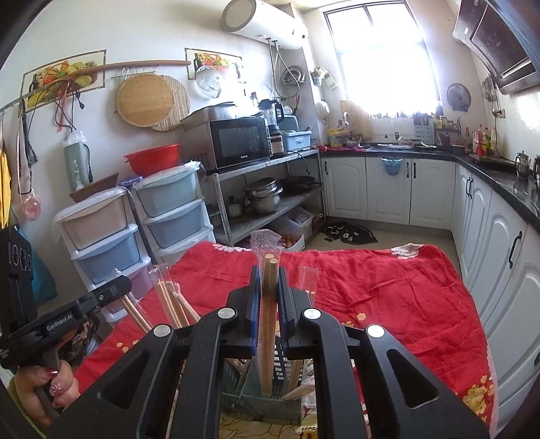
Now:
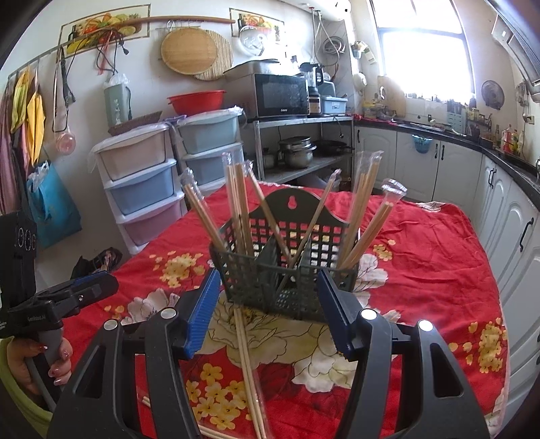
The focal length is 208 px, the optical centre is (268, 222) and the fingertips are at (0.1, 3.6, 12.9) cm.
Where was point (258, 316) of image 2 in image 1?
[220, 417]
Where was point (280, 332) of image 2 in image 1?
[241, 432]
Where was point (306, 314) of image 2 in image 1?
[264, 416]
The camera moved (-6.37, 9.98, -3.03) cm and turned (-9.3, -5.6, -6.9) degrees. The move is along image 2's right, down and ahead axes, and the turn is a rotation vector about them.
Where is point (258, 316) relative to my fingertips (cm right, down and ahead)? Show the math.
Same point in image 1: (220, 417)
Lens distortion: too large to triangulate
Depth ≈ 26.5 cm
Right of the camera ≈ -1.4 cm
Down from the camera ≈ 12.9 cm
Offset = (right, down, depth) - fingertips = (-1.4, 12.9, 26.5) - (0.1, 3.6, 12.9) = (-1.5, 9.3, 13.6) cm
Is that point where the fingertips would close? no
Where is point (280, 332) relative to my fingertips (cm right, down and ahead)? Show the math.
Same point in image 1: (241, 432)
Lens distortion: too large to triangulate
Depth ≈ 24.0 cm
Right of the camera ≈ 1.7 cm
Down from the camera ≈ 14.1 cm
Offset = (right, down, depth) - fingertips = (1.7, 14.1, 24.0) - (0.1, 3.6, 12.9) = (1.6, 10.5, 11.1) cm
Is that point where the fingertips would close? no
